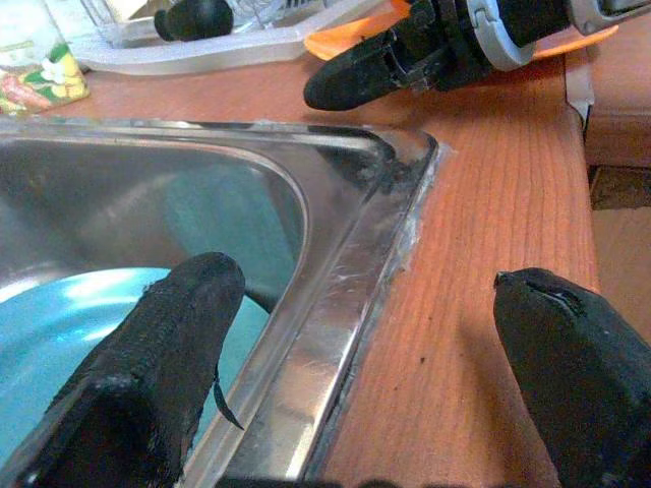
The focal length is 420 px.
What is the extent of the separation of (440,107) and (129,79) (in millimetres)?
339

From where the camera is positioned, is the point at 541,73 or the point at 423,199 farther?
the point at 541,73

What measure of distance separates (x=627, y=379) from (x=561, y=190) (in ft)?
0.446

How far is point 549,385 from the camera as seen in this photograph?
0.079m

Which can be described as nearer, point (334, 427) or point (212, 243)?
point (334, 427)

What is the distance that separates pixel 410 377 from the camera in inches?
4.60

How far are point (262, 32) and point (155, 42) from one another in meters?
0.127

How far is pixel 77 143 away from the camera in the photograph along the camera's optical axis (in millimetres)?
299

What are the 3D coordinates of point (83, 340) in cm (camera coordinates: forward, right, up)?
(29.2, -17.6, -6.8)

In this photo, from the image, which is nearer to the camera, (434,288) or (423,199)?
(434,288)

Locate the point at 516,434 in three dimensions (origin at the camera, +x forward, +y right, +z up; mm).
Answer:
(102, 47, -47)

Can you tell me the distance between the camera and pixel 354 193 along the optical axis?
18.5 cm

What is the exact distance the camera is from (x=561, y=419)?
75 millimetres

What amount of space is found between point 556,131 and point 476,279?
0.125 meters

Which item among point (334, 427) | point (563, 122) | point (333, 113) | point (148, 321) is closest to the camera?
point (148, 321)

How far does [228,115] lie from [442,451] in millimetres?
266

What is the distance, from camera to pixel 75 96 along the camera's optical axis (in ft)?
1.269

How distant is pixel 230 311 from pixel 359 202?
0.095m

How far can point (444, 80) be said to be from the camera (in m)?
0.220

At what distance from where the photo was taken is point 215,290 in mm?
87

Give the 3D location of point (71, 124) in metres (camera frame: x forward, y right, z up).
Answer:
(0.322, -0.204, 0.095)

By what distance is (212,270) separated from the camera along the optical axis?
3.51 inches

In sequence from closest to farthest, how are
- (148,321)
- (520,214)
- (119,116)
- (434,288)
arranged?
(148,321) < (434,288) < (520,214) < (119,116)
